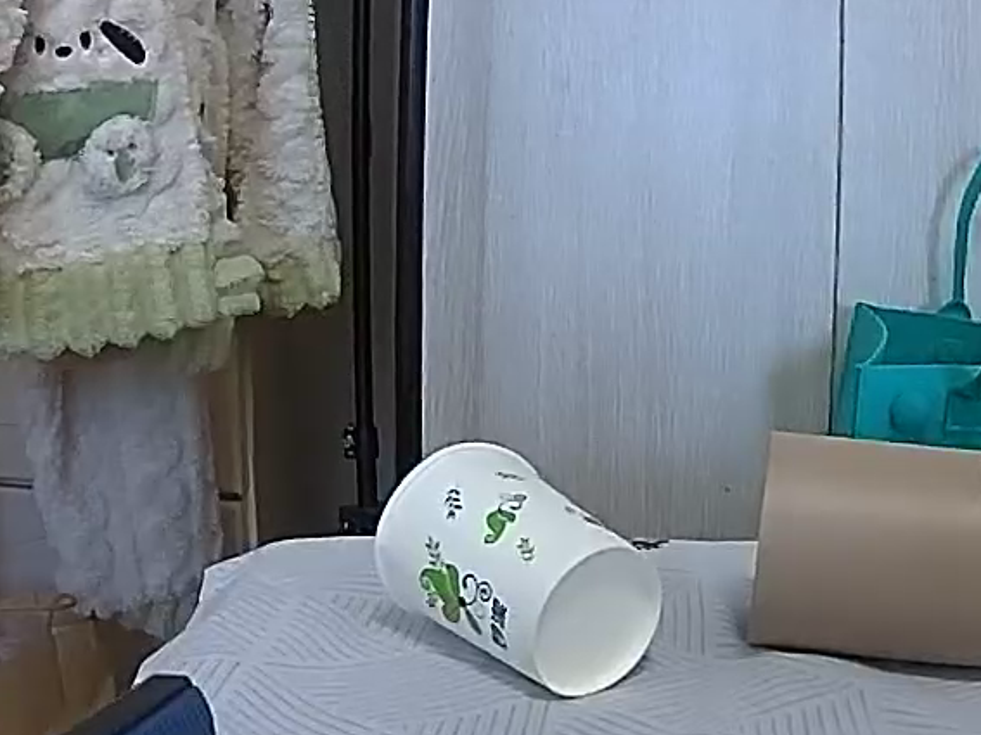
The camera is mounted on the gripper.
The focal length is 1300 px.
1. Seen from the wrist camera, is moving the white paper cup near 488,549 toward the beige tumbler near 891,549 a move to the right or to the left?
right
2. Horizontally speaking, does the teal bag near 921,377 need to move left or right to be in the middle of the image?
left
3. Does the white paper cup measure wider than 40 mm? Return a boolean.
true
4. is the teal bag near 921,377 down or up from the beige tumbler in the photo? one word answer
up
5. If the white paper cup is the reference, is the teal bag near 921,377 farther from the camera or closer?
farther
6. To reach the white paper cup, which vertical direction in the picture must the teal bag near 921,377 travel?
down
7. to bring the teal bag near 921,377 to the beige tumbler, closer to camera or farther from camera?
closer
